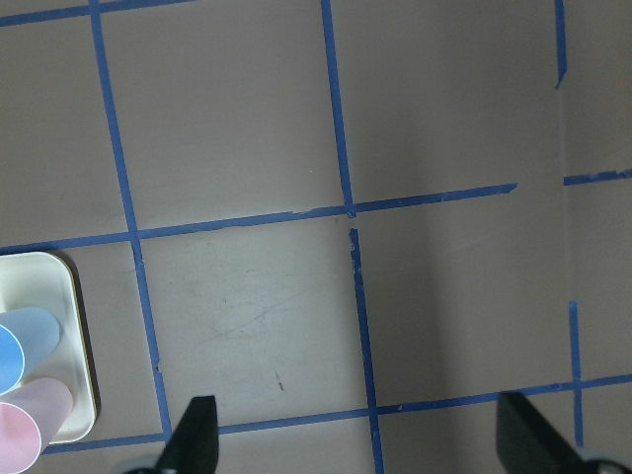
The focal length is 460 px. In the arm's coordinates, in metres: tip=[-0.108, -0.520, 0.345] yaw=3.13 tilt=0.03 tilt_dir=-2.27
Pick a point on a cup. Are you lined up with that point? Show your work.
Cup: at (30, 330)
Where the gripper would land: (325, 263)
Offset right in the picture ≈ -0.305 m
Offset up in the picture ≈ -0.057 m
Picture right, in the arm's axes = (cos(yaw), sin(yaw)) = (cos(3.13), sin(3.13)) = (-1.000, 0.012)
Picture up, in the arm's axes = (-sin(yaw), cos(yaw)) = (-0.012, -1.000)
Move = offset right × picture right + offset up × picture up = -0.305 × (-1.000, 0.012) + (-0.057) × (-0.012, -1.000) = (0.306, 0.053) m
Goal = tip + move = (-0.108, -0.520) + (0.306, 0.053) = (0.198, -0.467) m
Distance to move = √(0.306² + 0.053²) = 0.311 m
Lined up (within 0.02 m)? 0.311 ≥ 0.02, so no
